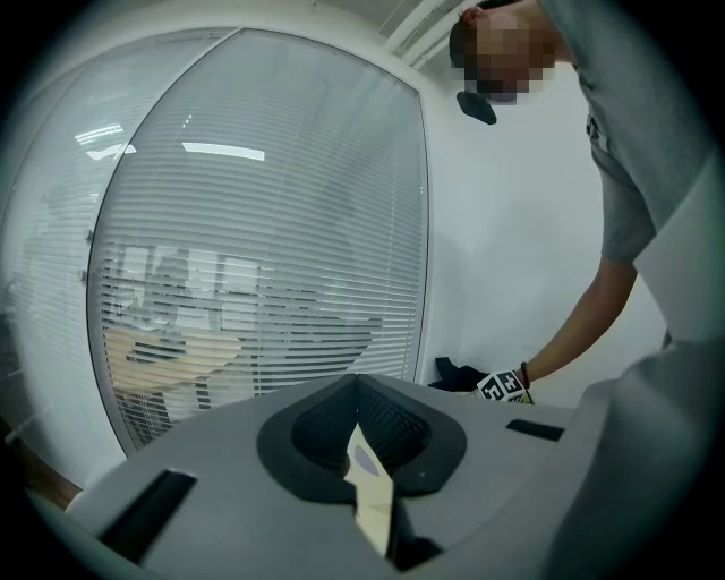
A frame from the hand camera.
the point at (262, 281) range from camera: 39.9 cm
the point at (283, 383) camera depth: 42.2 cm
distance camera to the point at (436, 244): 73.7 cm
